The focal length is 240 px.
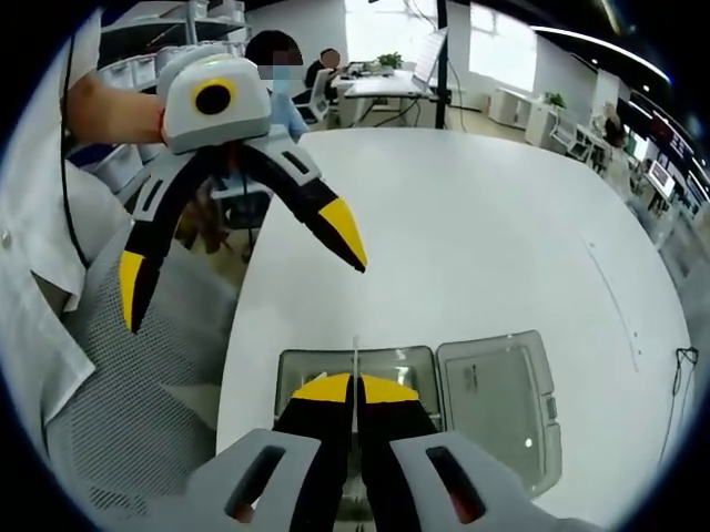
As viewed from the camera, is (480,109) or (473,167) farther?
(480,109)

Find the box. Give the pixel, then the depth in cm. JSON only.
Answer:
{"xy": [391, 361], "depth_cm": 16.9}

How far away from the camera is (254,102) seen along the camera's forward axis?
4.37 inches

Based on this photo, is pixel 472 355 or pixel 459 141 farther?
pixel 459 141

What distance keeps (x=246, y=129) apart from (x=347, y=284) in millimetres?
185

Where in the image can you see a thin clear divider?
[355, 353]

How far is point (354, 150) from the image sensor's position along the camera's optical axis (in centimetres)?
48.3

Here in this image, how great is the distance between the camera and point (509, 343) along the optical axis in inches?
6.80

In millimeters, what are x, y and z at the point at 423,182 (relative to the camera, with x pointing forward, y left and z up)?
(384, -120, 158)

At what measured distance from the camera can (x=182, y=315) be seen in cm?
19.1

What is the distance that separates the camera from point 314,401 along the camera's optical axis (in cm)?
7.8

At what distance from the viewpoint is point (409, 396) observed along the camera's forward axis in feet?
0.276

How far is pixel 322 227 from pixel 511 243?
28.5cm

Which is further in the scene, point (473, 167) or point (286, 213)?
point (473, 167)

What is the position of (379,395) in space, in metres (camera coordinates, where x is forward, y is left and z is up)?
(0.086, -0.010, -0.051)

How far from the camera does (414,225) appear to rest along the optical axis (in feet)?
1.030

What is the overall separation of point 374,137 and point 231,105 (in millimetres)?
503

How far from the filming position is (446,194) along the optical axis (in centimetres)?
36.0

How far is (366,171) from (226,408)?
42.7cm
